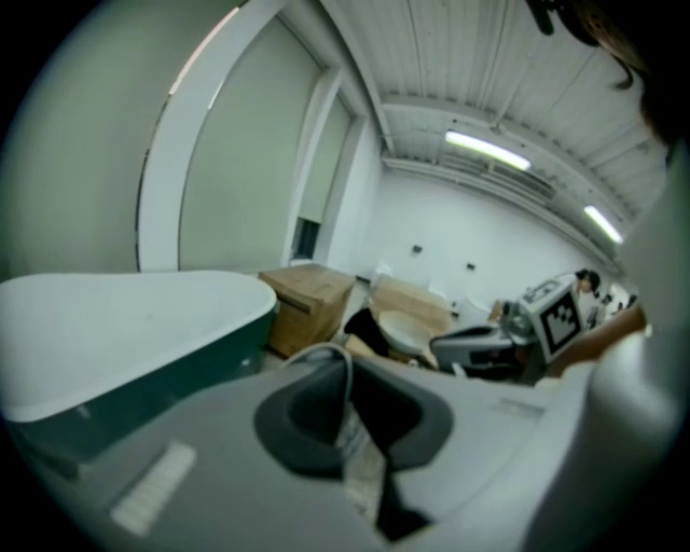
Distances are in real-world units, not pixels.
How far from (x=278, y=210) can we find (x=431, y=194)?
9.223 ft

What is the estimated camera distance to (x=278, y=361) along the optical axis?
95.8cm

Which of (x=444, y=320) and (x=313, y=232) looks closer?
(x=444, y=320)

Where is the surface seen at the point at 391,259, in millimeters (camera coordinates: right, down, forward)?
(901, -343, 3103)

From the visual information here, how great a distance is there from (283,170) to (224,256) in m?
0.758

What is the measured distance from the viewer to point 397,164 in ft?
8.452

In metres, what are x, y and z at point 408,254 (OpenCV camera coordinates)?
(1.195, -0.420, 2.998)

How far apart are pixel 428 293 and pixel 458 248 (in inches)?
87.11

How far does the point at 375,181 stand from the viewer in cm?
268.7

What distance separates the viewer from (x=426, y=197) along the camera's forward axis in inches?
106.91

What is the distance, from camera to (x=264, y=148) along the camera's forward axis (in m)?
0.856

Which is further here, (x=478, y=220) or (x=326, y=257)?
(x=478, y=220)

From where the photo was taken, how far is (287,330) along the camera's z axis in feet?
2.938

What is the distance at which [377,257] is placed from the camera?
317.9 cm

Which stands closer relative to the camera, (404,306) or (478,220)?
(404,306)

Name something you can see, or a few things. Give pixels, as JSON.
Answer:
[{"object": "mat", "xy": [363, 467]}]

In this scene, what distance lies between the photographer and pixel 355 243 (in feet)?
9.003

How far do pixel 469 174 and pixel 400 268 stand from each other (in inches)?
82.71
